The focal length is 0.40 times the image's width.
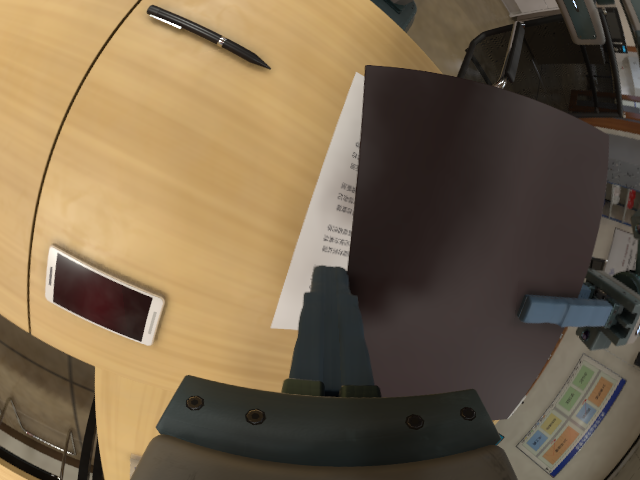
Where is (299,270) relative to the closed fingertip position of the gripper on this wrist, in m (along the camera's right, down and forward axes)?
(-0.028, 0.008, 0.102)

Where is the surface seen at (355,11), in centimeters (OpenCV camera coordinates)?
(3.9, -25.3, 20.0)

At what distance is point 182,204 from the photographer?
0.662 feet

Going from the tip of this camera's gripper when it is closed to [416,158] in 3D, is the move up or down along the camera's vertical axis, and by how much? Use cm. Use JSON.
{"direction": "up", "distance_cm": 6.9}

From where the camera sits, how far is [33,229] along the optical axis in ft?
0.452

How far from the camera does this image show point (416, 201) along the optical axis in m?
0.133

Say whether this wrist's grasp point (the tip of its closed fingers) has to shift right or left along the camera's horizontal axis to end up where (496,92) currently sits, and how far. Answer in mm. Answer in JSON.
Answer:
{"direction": "right", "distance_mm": 95}

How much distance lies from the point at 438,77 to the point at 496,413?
0.912ft

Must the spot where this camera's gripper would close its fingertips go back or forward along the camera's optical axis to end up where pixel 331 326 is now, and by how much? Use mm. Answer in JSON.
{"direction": "back", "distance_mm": 65}

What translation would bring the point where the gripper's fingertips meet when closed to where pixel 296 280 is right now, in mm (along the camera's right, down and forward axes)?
(-31, 19, 104)

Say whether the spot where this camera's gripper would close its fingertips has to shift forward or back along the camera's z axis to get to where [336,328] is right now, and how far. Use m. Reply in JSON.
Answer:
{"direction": "back", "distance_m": 0.066}

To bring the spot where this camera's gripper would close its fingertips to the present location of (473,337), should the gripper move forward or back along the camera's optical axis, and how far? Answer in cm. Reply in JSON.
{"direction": "back", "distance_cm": 2.0}

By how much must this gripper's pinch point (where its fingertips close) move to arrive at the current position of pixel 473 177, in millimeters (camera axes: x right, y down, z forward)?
(80, -60, -44)

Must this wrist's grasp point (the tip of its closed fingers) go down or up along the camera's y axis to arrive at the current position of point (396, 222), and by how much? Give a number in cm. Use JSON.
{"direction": "up", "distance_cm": 3.5}

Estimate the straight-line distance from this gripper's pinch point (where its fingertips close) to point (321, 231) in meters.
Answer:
0.105

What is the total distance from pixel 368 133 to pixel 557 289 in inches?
6.69

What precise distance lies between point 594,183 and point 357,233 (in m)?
0.176

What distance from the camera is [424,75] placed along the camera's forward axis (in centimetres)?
11.2

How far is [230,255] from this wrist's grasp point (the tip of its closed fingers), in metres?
0.115

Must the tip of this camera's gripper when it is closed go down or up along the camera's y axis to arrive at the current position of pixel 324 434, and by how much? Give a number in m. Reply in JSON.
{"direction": "down", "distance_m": 0.017}
